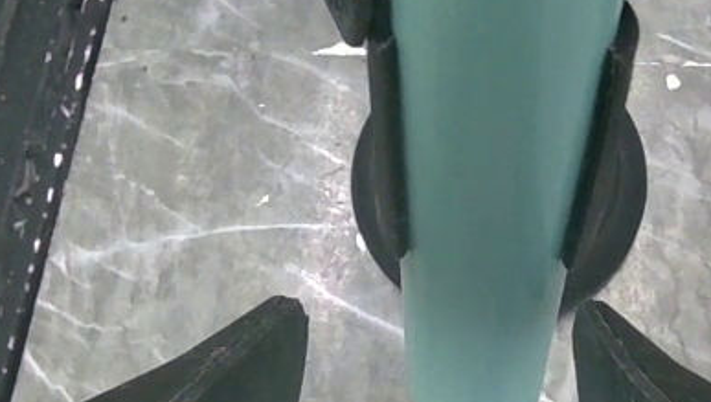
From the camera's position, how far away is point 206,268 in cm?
33.4

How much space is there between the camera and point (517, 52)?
9.8 centimetres

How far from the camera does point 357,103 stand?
34.4 cm

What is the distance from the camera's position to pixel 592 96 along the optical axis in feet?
0.353

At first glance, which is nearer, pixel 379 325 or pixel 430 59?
pixel 430 59

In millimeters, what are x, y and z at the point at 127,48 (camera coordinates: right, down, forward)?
(-102, -69, 379)

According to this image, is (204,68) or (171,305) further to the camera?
(204,68)

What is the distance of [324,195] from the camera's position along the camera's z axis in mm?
333

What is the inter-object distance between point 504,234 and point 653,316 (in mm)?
190

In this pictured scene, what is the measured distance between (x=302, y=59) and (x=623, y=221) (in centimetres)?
15.7

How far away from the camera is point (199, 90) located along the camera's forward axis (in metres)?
0.363

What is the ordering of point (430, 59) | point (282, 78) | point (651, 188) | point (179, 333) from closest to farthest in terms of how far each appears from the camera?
point (430, 59)
point (651, 188)
point (179, 333)
point (282, 78)

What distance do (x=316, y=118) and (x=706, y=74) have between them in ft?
0.537

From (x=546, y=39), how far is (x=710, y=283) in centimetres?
22.4

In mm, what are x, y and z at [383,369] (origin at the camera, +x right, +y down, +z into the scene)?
(11, 64, 303)

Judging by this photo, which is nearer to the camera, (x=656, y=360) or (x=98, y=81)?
(x=656, y=360)

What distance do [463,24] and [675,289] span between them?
0.740 feet

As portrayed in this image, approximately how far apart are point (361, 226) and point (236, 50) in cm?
10.6

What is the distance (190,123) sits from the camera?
358mm

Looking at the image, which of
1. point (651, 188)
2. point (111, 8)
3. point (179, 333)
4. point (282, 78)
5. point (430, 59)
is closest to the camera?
point (430, 59)

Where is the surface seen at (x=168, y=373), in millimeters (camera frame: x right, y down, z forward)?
(-24, 23, 109)

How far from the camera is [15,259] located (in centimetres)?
35.4

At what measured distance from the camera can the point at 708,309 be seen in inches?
11.13
